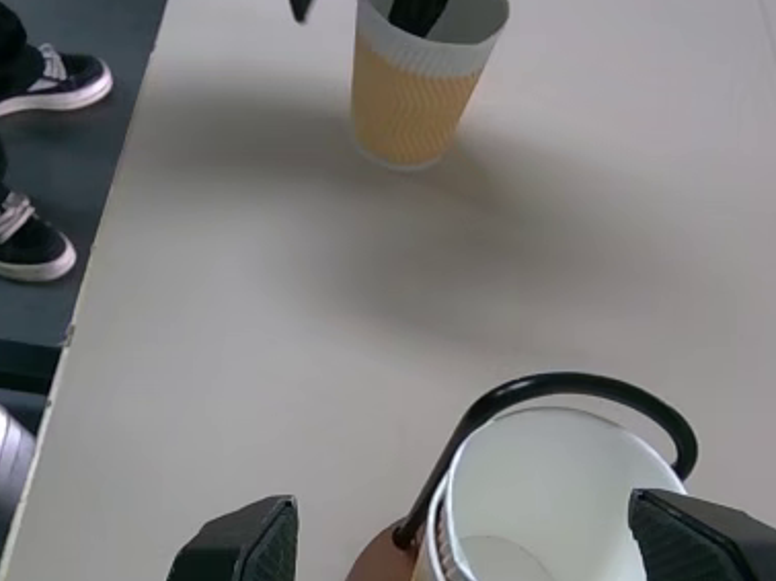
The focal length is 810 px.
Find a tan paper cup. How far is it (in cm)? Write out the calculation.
Position in the image: (413, 83)
Endpoints: (356, 54), (485, 61)
Size in the image = √((485 − 356)² + (61 − 54)²) = 129 px
True size ≈ 5.8 cm
Depth = focal length × true size ÷ size in the image = 810 × 5.8 ÷ 129 = 36.4 cm
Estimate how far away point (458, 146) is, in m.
0.418
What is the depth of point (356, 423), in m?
0.332
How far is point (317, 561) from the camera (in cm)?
30.1
